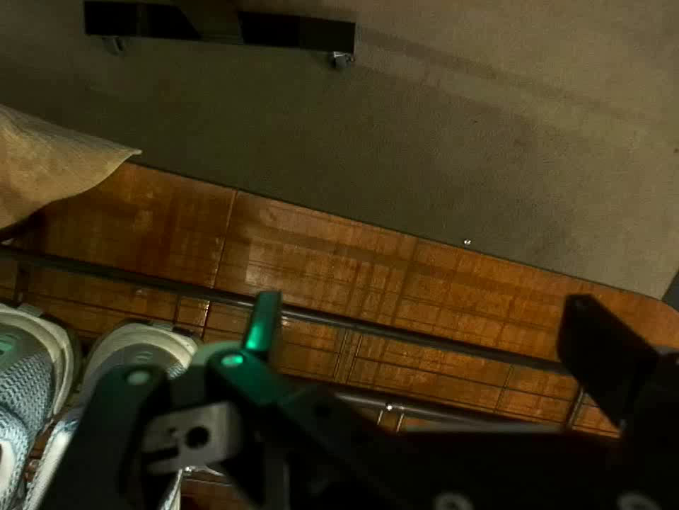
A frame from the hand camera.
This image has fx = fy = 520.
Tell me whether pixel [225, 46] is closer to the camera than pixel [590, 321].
no

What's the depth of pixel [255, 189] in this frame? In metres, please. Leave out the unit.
1.42

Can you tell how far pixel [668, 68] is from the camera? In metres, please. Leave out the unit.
1.49

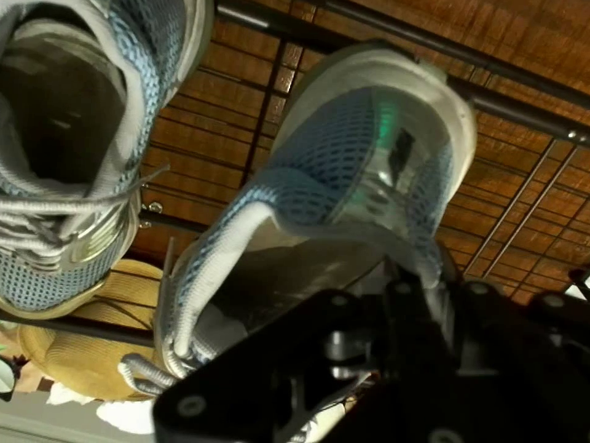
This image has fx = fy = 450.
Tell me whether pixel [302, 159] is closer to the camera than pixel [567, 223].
yes

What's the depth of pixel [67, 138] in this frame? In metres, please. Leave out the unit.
0.25

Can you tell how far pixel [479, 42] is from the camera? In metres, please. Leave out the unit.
0.55

